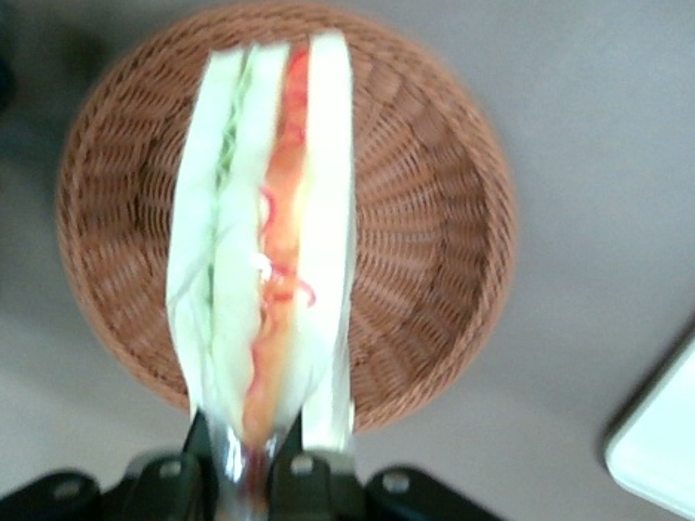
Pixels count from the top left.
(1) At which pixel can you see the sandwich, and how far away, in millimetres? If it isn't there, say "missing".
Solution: <266, 239>, 156 millimeters
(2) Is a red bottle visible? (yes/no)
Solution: no
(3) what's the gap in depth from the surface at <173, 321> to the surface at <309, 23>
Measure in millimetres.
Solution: 165
